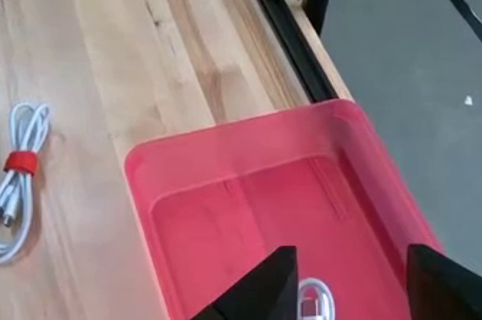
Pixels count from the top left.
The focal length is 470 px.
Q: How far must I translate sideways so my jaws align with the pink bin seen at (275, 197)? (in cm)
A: About 4.2 cm to the left, I think.
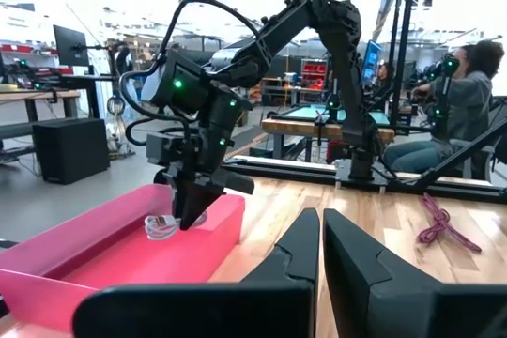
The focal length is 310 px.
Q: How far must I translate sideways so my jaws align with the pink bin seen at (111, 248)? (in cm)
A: About 28.4 cm to the left, I think.
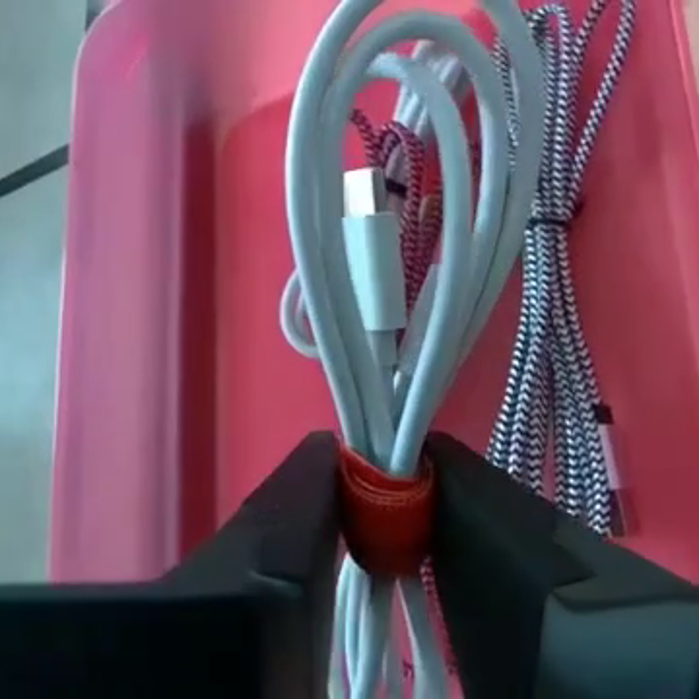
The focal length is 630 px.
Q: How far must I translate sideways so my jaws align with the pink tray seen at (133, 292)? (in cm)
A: About 8.6 cm to the left, I think.
